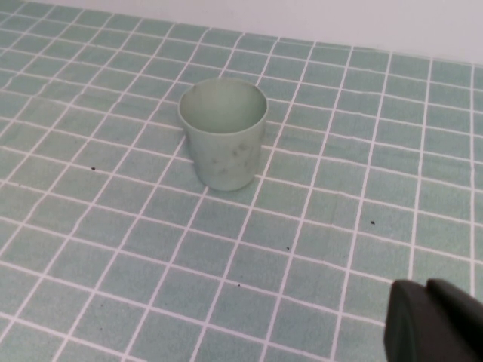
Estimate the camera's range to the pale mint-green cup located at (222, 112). 17.2 in.
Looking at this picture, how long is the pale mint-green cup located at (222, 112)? 4.1 in.
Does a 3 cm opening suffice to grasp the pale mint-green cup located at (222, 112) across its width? Nope.
